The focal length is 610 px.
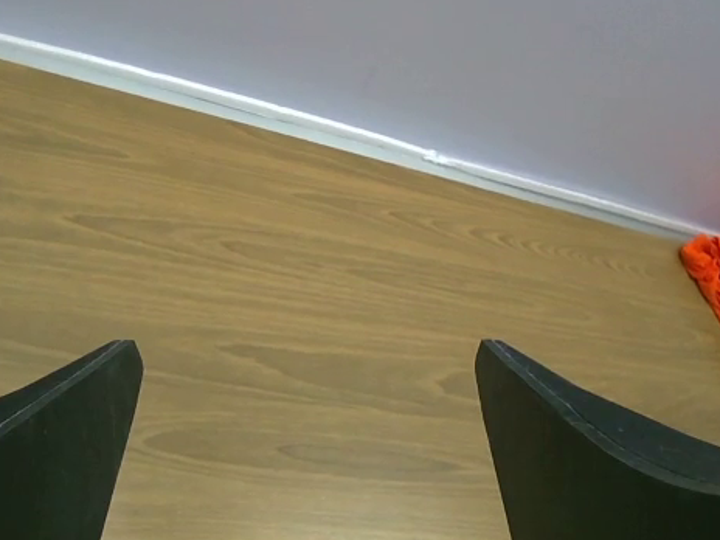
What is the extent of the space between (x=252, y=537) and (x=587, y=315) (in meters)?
0.416

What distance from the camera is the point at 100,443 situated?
0.122 m

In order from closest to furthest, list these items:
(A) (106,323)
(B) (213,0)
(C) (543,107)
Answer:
(A) (106,323), (B) (213,0), (C) (543,107)

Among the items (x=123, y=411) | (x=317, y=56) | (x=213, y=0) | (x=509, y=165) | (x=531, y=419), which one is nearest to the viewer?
(x=531, y=419)

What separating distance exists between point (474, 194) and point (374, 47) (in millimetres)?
197

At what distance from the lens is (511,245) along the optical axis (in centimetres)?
65.1

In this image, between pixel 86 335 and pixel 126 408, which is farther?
pixel 86 335

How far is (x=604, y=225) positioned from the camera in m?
0.734

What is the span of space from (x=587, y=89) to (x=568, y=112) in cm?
3.2

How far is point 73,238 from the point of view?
1.493 feet

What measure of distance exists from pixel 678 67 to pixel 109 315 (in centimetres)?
56.2

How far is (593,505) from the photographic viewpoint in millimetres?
86

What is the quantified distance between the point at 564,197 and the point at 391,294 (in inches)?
11.69

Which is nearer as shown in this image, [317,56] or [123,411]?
[123,411]

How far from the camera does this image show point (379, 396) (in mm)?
498

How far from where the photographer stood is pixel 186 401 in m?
0.431

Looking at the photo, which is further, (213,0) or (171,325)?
(213,0)

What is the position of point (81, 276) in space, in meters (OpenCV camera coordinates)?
(-0.208, 0.005, 0.444)

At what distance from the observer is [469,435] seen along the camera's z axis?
515 millimetres

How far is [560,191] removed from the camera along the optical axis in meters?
0.732

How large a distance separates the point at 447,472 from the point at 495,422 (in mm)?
378

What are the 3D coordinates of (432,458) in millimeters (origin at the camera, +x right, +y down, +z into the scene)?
(58, 152, 490)

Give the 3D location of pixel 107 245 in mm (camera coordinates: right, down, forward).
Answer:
(-197, -19, 464)
